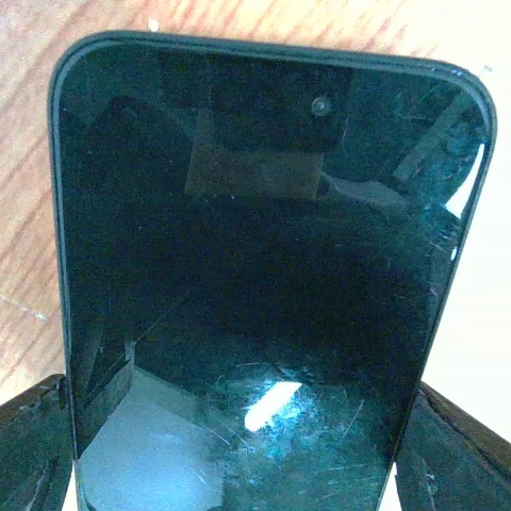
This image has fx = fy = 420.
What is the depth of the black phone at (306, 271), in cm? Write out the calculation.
True size ≈ 7.2 cm
Opposite edges: (60, 271), (454, 271)
Size in pixels = 454 - 60 = 394 px
Distance from the camera = focal length × true size / size in pixels = 420 × 7.2 / 394 = 7.7 cm
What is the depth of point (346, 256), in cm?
7.4
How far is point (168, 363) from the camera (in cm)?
8.2
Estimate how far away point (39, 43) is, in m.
0.074
